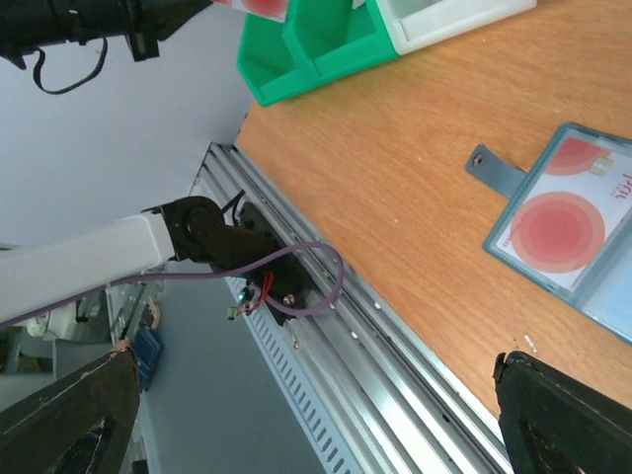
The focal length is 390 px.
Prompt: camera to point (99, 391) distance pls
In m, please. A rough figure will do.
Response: 0.08 m

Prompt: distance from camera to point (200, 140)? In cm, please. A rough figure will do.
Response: 71 cm

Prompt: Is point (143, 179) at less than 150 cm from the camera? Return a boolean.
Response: True

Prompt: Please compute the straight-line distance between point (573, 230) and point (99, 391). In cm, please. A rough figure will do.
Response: 27 cm

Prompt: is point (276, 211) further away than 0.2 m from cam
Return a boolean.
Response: True

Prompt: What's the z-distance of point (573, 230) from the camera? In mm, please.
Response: 244 mm

